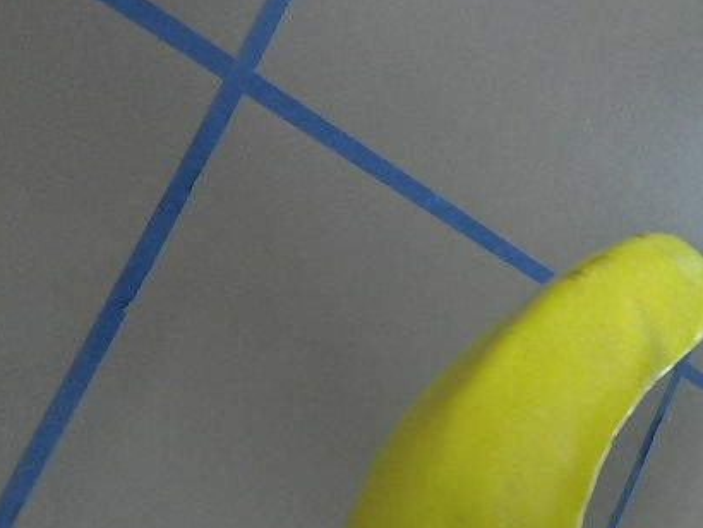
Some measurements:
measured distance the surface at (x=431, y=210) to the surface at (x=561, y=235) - 102 millimeters
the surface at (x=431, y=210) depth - 399 millimeters
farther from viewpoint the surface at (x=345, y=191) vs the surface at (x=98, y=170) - the surface at (x=345, y=191)
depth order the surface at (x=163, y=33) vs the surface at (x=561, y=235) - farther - the surface at (x=561, y=235)
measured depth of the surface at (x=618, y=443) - 537 millimeters
